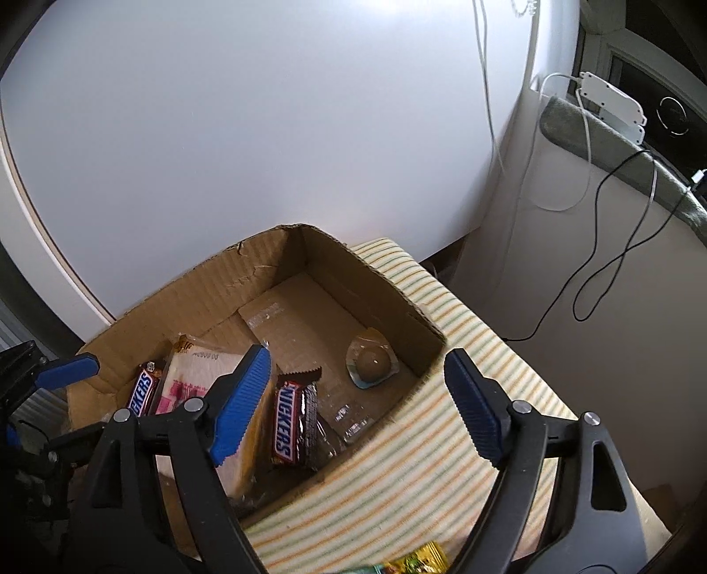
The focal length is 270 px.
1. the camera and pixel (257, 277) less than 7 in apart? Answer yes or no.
no
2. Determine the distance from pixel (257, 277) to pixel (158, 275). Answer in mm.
91 mm
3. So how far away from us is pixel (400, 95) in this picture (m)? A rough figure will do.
0.22 m
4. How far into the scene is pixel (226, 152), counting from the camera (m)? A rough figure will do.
0.17 m
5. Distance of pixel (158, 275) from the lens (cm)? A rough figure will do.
19 cm
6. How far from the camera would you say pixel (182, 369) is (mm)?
157 mm
